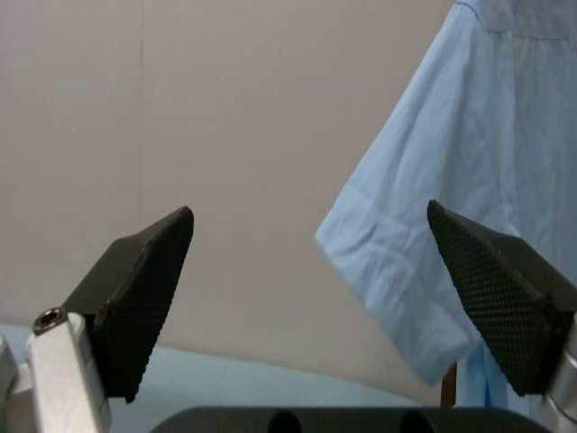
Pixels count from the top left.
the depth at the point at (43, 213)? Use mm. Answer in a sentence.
The depth of the point at (43, 213) is 670 millimeters.
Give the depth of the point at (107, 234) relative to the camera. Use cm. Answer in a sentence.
In camera coordinates, the point at (107, 234) has a depth of 65.1 centimeters.
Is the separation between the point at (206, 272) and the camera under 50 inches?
Yes.
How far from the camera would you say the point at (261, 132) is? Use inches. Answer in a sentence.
The depth of the point at (261, 132) is 23.2 inches.
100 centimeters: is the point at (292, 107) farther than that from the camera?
No.
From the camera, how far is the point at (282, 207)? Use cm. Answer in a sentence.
Relative to the camera, the point at (282, 207) sits at a depth of 58.4 centimeters.
